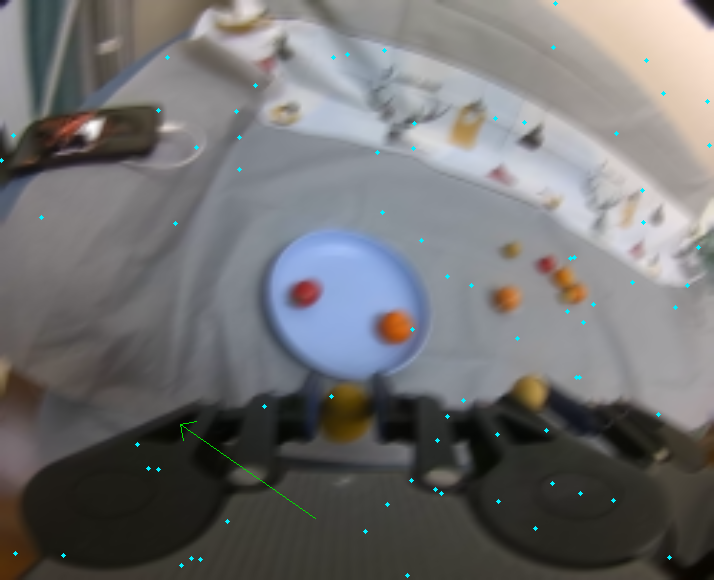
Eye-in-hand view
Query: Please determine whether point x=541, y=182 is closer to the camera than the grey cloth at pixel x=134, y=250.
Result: No
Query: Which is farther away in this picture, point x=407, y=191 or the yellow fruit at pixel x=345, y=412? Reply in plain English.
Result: I think point x=407, y=191.
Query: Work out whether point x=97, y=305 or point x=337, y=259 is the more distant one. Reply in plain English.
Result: Point x=337, y=259 is more distant.
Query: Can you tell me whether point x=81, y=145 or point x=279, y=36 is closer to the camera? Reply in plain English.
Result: That would be point x=81, y=145.
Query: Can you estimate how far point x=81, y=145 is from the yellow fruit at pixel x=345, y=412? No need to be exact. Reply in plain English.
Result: Looks like 309 mm.
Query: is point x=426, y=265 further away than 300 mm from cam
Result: Yes
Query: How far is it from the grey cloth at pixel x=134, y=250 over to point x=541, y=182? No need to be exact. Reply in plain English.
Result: That's roughly 836 mm.
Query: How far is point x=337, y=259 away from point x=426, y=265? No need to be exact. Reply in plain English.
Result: 139 mm
